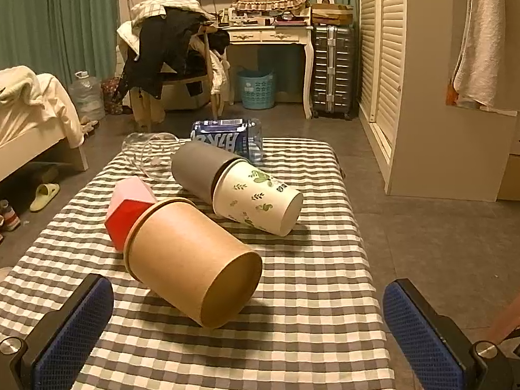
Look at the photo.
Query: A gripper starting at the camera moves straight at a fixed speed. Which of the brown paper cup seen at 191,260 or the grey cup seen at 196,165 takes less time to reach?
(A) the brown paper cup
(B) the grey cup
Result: (A)
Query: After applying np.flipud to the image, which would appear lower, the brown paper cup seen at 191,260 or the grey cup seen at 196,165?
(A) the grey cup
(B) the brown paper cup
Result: (A)
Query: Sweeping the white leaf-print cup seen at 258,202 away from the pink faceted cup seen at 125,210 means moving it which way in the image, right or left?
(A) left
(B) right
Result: (B)
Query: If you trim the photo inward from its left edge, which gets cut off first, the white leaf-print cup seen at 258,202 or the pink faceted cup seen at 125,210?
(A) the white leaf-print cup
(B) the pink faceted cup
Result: (B)
